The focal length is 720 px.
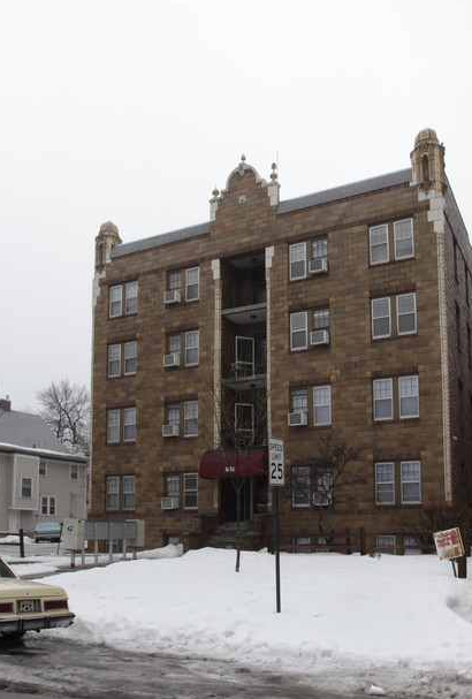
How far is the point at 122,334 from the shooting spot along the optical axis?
32.9m

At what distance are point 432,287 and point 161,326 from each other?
39.6 feet

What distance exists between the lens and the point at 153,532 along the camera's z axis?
2955cm

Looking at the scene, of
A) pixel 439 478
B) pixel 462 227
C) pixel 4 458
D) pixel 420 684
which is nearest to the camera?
pixel 420 684

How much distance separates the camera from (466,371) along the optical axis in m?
28.8

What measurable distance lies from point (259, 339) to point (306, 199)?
6.21m

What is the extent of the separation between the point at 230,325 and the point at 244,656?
72.5 feet

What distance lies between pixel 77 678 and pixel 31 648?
2.43m

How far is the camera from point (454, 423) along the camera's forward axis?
2477 cm

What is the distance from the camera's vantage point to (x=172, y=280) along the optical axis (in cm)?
3199

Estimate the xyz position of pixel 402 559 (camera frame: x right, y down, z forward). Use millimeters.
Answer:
(4600, 5797, 19441)

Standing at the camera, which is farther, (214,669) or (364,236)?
(364,236)

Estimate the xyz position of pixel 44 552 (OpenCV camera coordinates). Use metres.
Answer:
(-8.50, 9.02, 32.13)

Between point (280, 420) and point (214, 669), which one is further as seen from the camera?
point (280, 420)

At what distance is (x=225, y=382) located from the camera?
29.8 m

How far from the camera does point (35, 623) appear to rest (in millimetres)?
10639

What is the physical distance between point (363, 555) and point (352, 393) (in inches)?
280

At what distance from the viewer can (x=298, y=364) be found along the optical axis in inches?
1081

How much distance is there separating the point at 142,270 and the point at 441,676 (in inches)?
1051

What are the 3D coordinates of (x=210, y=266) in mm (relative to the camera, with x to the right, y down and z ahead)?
(-1070, -3471, 30811)

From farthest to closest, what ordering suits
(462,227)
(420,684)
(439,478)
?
1. (462,227)
2. (439,478)
3. (420,684)

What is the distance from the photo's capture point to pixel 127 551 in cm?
2901
